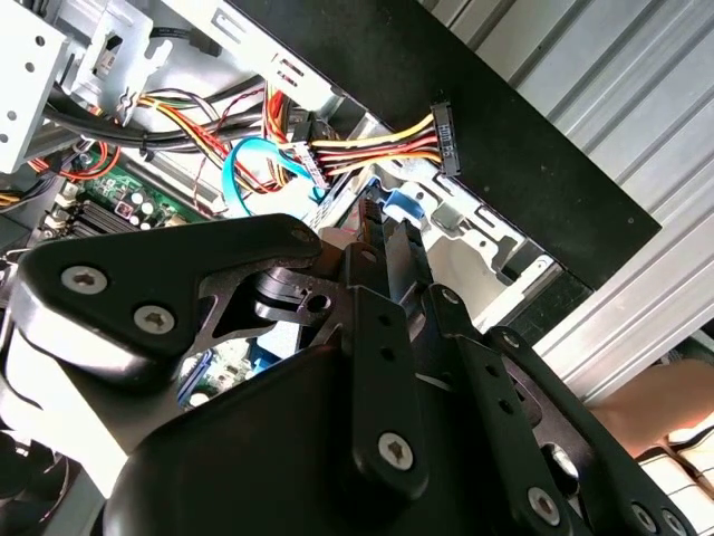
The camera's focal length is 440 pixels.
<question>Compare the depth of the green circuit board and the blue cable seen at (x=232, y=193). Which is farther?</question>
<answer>The green circuit board</answer>
